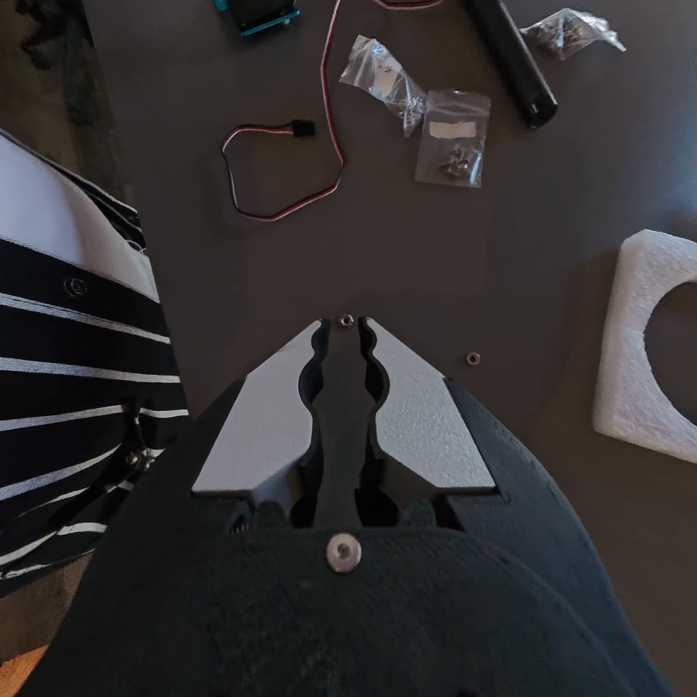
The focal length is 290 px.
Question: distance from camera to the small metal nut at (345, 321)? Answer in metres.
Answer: Around 0.166 metres

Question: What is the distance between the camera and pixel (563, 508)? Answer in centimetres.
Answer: Around 6.0 centimetres

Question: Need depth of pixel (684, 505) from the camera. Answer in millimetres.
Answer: Around 150 millimetres

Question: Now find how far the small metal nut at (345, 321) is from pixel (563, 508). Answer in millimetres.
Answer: Around 125 millimetres

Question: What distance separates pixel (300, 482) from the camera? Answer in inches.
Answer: Around 2.8 inches

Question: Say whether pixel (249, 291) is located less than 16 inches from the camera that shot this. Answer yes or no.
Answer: Yes

